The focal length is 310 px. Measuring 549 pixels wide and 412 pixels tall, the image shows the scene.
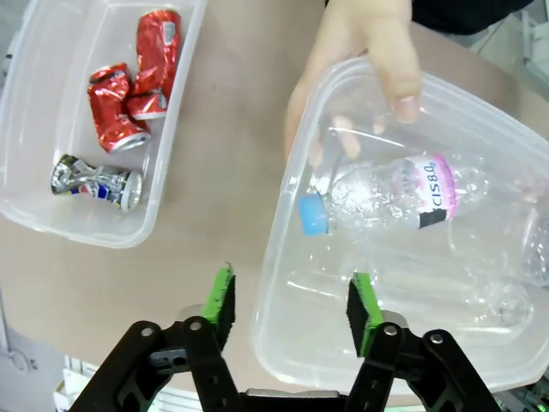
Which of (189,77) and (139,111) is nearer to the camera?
(139,111)

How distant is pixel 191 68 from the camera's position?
342 millimetres

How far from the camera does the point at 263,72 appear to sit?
1.143 feet

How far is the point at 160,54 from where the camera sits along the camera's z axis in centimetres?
29.3

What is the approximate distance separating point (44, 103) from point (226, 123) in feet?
0.84

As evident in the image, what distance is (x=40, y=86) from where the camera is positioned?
0.975 ft

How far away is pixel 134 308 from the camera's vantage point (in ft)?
1.25

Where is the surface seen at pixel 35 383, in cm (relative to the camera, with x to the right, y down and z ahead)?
(-150.0, 108.4, 130.5)

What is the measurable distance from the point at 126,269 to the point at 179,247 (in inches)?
3.24

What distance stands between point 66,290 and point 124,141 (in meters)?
0.25

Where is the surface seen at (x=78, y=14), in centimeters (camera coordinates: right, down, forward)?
(-27.1, -27.1, 30.6)

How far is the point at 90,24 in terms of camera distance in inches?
12.47

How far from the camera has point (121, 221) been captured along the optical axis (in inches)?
13.77

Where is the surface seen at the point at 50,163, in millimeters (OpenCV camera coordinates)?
(-306, -64, 343)

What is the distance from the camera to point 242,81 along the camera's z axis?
34.8cm

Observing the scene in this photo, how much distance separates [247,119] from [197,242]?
6.31 inches

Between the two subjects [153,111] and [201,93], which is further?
[201,93]

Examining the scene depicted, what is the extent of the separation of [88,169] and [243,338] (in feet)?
0.98

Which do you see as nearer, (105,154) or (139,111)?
(139,111)

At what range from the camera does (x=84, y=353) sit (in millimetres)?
388

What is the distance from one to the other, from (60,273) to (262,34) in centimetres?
42.4
